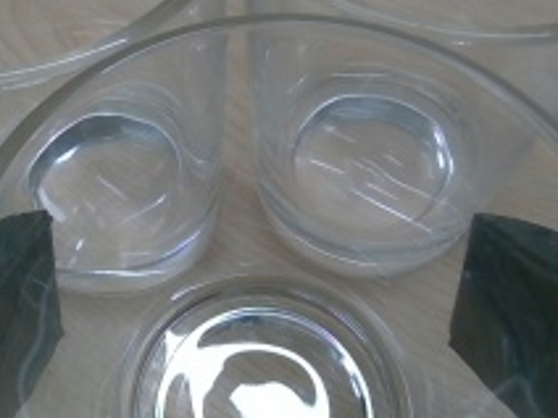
What is the distance between point (377, 298) and point (148, 303), measured point to point, in inches? A rough figure will do. Just the number.
Answer: 2
Where along the depth axis is point (377, 298), counting from the camera, in inches? A rough figure will do. Just the number.
Answer: 6
Tell me the distance from the viewpoint to point (148, 324). In inches, please. A rough figure will do. Just the number.
Answer: 6
how far away is point (85, 1) from the camera in this shot
In inches, please. A rough figure will do. Just the number.
Answer: 8
